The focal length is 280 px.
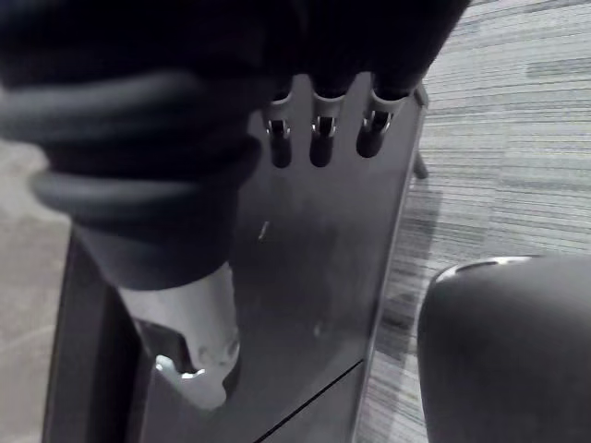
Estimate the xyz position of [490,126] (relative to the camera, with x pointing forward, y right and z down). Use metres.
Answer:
(0.578, 0.422, -0.218)

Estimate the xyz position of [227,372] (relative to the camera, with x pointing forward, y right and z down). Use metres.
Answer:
(0.080, -0.018, 0.041)

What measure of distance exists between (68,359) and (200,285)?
0.084 m

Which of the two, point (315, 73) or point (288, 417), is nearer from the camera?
point (315, 73)

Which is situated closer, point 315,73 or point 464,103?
point 315,73

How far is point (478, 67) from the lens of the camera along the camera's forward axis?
61.2cm

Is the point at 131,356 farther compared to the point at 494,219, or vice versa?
the point at 494,219

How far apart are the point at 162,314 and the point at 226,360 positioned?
25mm

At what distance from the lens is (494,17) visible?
611 millimetres

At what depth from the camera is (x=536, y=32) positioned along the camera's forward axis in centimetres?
55.5

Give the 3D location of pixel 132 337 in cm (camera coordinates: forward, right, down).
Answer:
(12.6, -7.1, 4.8)

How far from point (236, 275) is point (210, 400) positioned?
0.103m

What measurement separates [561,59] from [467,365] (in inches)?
28.26

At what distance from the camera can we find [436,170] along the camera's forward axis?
0.630m

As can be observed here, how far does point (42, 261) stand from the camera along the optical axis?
9.8cm

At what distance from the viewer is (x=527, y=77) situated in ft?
1.811

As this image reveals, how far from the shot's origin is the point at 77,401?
0.362 feet

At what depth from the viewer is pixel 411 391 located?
0.585 m

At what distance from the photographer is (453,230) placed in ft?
1.924

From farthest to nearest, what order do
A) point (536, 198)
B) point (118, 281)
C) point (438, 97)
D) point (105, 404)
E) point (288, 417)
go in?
1. point (438, 97)
2. point (536, 198)
3. point (288, 417)
4. point (105, 404)
5. point (118, 281)

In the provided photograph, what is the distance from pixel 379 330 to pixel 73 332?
2.100 feet

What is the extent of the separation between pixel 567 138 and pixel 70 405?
749 millimetres

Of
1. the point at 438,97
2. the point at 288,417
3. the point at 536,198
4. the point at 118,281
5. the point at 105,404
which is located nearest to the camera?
the point at 118,281
